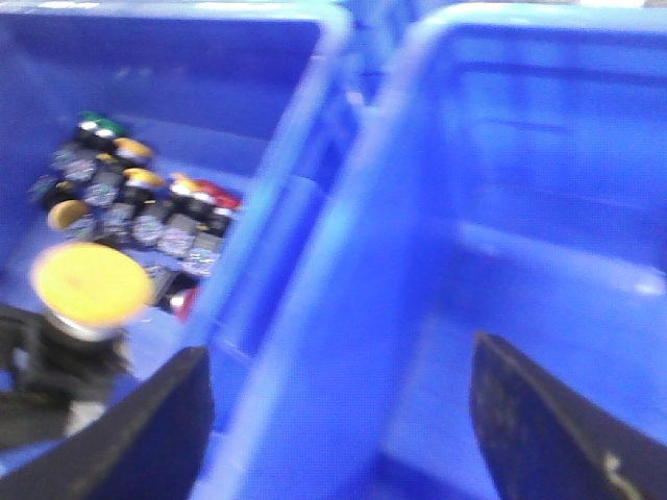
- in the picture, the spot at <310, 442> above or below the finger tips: below
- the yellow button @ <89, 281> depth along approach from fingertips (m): 0.070
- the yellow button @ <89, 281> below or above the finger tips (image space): above
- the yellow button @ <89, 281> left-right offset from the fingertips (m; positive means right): -0.089
